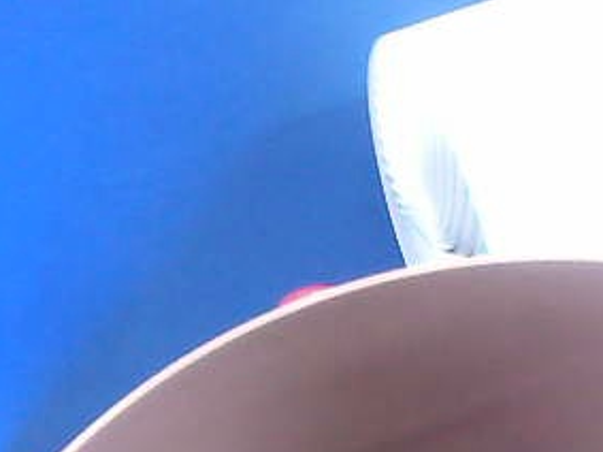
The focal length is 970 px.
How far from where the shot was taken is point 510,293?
0.243 m

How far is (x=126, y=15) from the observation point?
51.8cm

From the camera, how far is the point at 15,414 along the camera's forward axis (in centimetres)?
60.5

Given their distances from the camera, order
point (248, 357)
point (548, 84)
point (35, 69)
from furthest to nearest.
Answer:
point (35, 69)
point (548, 84)
point (248, 357)

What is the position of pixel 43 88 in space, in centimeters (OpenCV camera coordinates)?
(-13.1, -7.0, 52.4)

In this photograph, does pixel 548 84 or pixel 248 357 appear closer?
pixel 248 357

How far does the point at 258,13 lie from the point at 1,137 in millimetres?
149

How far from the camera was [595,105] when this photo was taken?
38.7cm

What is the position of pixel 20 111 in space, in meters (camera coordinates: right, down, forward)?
(-0.144, -0.058, 0.526)

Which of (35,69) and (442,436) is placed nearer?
(442,436)

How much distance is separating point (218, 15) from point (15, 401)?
261 mm

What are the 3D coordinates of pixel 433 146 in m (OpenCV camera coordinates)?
(0.058, -0.035, 0.422)

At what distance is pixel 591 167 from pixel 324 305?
18.3cm

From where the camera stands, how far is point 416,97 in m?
0.416

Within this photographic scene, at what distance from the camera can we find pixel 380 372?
254 mm

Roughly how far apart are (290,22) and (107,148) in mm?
121

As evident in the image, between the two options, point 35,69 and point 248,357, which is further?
point 35,69

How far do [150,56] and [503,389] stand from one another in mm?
334

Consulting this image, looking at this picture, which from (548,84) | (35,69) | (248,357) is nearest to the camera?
(248,357)

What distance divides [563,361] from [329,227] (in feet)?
1.209

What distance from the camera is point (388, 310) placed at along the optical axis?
0.814 feet

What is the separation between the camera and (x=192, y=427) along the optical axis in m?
0.240

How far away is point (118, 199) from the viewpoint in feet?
1.843
